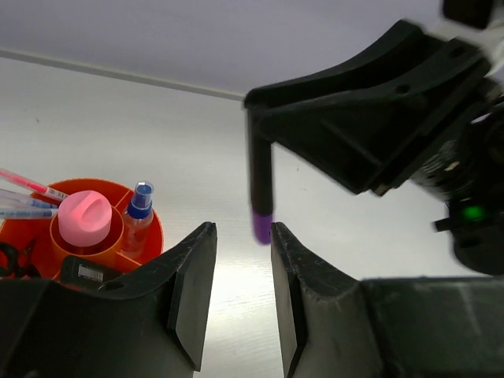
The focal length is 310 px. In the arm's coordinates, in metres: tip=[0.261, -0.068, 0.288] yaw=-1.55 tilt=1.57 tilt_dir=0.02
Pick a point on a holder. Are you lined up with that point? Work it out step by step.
Holder: pixel (46, 264)
Going straight down, the gripper lands at: (153, 351)
Error right in the image: about -0.126 m
Error up in the image: about 0.056 m
Image right, in the arm's axes = (cos(yaw), sin(yaw)) = (cos(-1.55), sin(-1.55)) = (0.021, -1.000)
Image up, in the arm's axes = (-sin(yaw), cos(yaw)) = (1.000, 0.021)
Move = error right * image right + error up * image up = -0.126 * (0.021, -1.000) + 0.056 * (1.000, 0.021) = (0.053, 0.127) m
Goal = tip + move = (0.261, -0.068) + (0.053, 0.127) = (0.314, 0.059) m
Distance to move = sqrt(0.053^2 + 0.127^2) = 0.138 m
Lined up (within 0.02 m)? 0.138 >= 0.02, so no
